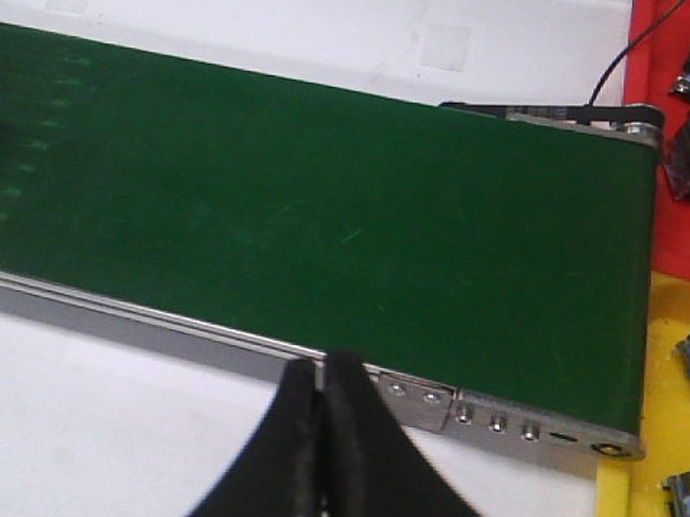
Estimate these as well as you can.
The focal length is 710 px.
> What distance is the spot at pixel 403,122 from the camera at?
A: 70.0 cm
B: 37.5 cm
B
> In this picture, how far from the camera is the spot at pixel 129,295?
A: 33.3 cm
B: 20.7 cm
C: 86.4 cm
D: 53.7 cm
A
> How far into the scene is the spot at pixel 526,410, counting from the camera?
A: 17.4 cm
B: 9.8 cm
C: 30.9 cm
C
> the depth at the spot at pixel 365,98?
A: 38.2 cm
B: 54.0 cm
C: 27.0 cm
A
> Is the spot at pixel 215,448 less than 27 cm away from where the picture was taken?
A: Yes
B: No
B
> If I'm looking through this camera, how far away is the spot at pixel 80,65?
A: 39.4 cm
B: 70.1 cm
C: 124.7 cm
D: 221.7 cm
A
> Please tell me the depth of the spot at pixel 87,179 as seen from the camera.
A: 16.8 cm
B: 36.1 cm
B
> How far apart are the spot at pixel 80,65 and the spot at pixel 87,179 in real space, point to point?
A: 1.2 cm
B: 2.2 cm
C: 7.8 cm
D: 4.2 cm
C
